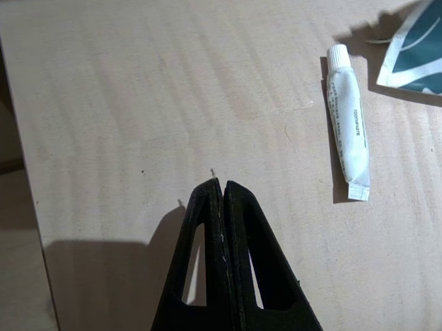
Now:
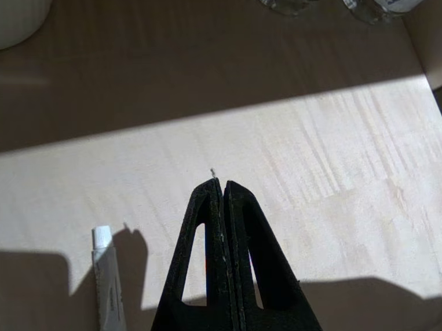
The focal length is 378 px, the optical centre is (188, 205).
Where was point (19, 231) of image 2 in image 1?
[247, 48]
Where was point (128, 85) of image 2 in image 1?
out of view
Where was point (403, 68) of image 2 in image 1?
out of view
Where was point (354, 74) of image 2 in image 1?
out of view
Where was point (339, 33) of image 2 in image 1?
out of view
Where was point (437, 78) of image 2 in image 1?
out of view
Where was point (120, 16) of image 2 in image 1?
out of view
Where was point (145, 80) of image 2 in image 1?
out of view
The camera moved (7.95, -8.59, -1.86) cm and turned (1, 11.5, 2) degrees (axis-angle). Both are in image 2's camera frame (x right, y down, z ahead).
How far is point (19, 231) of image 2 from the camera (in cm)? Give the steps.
In image 1: (247, 48)
Lens distortion: small
With the camera's turn undone = (247, 48) rotated by (-1, -11.5, -2) degrees = (165, 57)
Parallax in y = 57 − 231 = -174 px
Pixels from centre = 57 − 205 = -148 px
Depth = (focal length × move down − pixels from centre × move ahead) / parallax = (378 × (-8.59) − (-148) × (-1.86)) / (-174) = (-3247.02 − 275.28) / (-174) = -3522.3 / (-174) = 20.2 cm
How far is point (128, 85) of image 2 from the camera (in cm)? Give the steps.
In image 1: out of view, so can't triangulate
Depth ≈ 23.9 cm
